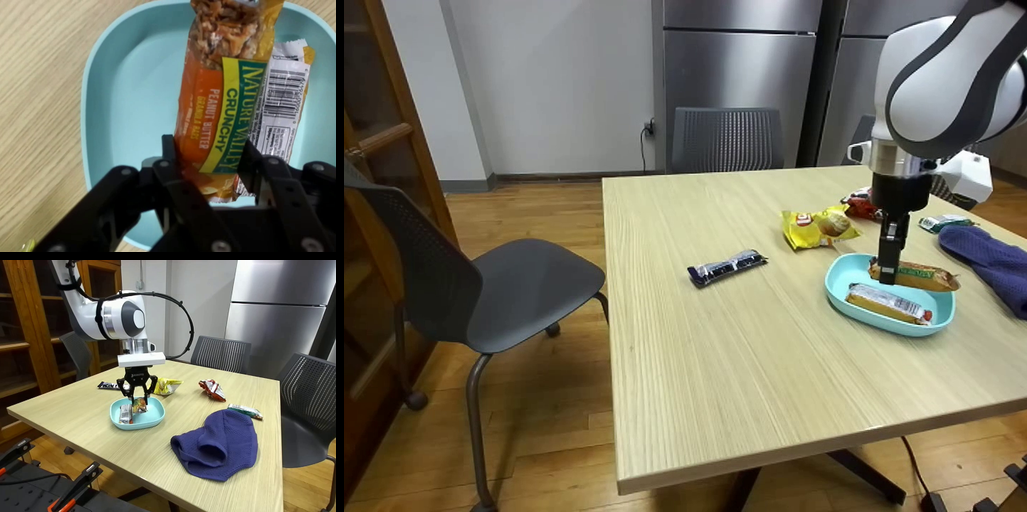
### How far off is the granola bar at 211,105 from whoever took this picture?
I'd say 12.7 centimetres.

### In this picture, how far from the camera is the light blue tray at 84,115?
Estimated at 17.5 centimetres.

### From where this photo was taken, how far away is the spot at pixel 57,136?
It's roughly 21.1 centimetres from the lens.

